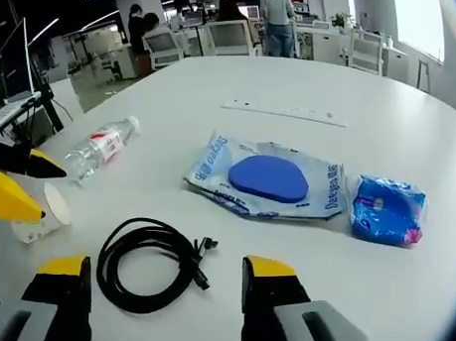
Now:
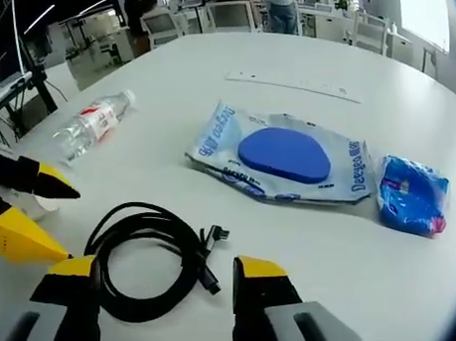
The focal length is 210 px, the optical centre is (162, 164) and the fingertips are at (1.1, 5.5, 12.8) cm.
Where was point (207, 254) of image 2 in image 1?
[199, 259]
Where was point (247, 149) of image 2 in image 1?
[236, 174]
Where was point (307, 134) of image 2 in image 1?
[290, 160]
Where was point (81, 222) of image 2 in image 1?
[93, 234]
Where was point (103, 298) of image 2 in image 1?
[112, 295]
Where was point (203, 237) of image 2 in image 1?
[196, 246]
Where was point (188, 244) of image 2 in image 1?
[184, 252]
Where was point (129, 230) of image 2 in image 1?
[136, 241]
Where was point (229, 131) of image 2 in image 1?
[222, 158]
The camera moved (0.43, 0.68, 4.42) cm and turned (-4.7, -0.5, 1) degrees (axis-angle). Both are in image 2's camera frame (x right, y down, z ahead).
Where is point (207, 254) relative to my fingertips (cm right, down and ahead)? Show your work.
Match in image 1: (199, 259)
Lens distortion: too large to triangulate
Depth by eye ≈ 15.1 cm
Right of the camera ≈ 3.5 cm
Down from the camera ≈ 7.1 cm
From the fingertips = (right, down, depth) - fingertips = (3.5, 7.1, 15.1) - (1.1, 5.5, 12.8) = (2.4, 1.6, 2.3) cm
Between the fingers? no
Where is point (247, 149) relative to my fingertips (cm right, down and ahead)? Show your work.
Match in image 1: (236, 174)
Lens distortion: small
Without the rotation = (236, 174) rotated by (4.7, 0.5, -1) degrees = (238, 155)
Disparity in x = 238 - 247 = -9 px, too small to triangulate
Depth by eye ≈ 22.4 cm
Right of the camera ≈ 9.7 cm
Down from the camera ≈ -1.7 cm
From the fingertips = (right, down, depth) - fingertips = (9.7, -1.7, 22.4) - (1.1, 5.5, 12.8) = (8.6, -7.2, 9.6) cm
Between the fingers? no
